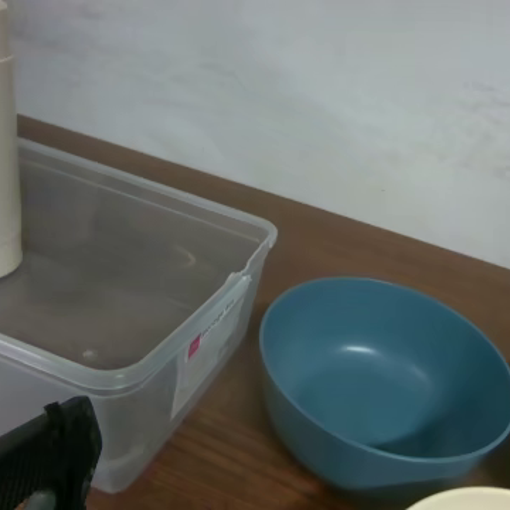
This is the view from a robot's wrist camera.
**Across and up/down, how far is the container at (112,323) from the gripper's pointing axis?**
16.4 centimeters to the left and 12.7 centimeters down

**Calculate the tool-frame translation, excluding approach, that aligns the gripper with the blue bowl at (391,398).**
5.3 centimeters to the right and 17.4 centimeters down

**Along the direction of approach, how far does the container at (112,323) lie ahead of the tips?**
roughly 23.0 centimeters

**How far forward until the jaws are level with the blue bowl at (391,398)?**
roughly 20.0 centimeters

